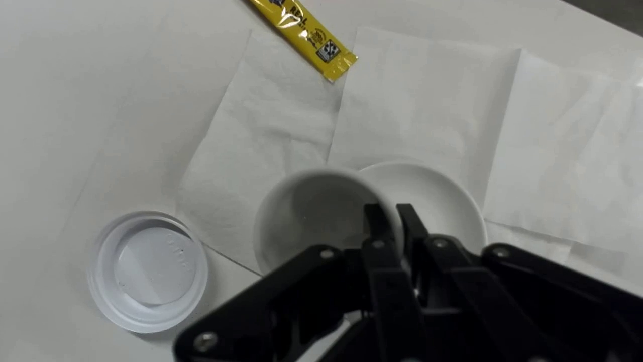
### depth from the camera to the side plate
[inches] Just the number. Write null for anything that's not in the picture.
10.6

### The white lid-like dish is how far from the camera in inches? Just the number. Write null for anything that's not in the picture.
11.6

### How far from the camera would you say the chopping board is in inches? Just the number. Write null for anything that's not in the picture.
null

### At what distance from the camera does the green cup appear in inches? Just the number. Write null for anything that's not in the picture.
null

